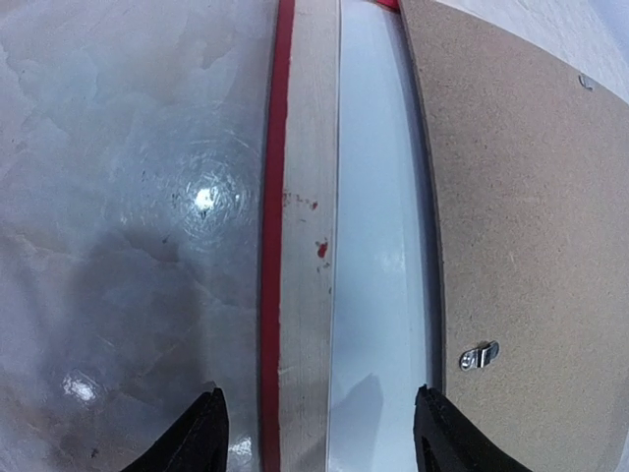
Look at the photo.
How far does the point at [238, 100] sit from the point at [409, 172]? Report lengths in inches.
2.7 inches
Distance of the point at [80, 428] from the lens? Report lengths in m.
0.082 metres
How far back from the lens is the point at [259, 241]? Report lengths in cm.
10.8 centimetres
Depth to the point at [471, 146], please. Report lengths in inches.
5.6 inches
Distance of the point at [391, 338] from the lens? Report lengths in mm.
126 millimetres
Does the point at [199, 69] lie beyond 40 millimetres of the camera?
yes
